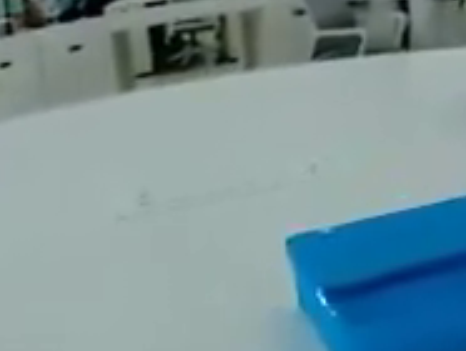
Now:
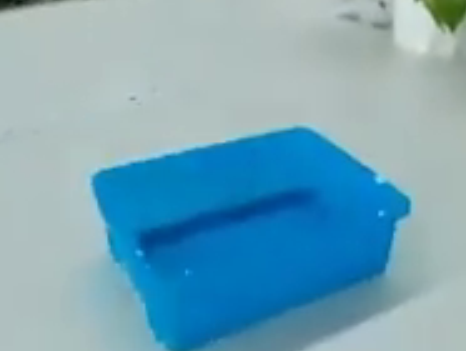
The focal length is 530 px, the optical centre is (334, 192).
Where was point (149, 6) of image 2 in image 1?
[317, 77]
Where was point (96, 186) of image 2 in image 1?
[289, 249]
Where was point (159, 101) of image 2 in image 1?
[337, 169]
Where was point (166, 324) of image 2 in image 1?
out of view
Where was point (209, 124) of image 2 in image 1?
[385, 191]
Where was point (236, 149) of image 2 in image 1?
[414, 215]
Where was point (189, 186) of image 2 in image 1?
[371, 249]
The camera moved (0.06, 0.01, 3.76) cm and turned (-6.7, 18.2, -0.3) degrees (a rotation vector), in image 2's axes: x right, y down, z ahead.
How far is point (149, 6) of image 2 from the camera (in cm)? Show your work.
Match in image 1: (317, 77)
Lens distortion: too large to triangulate
Estimated depth ~ 90.0 cm
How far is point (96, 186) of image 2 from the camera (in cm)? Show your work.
Match in image 1: (289, 249)
Lens distortion: too large to triangulate
Estimated depth ~ 30.4 cm
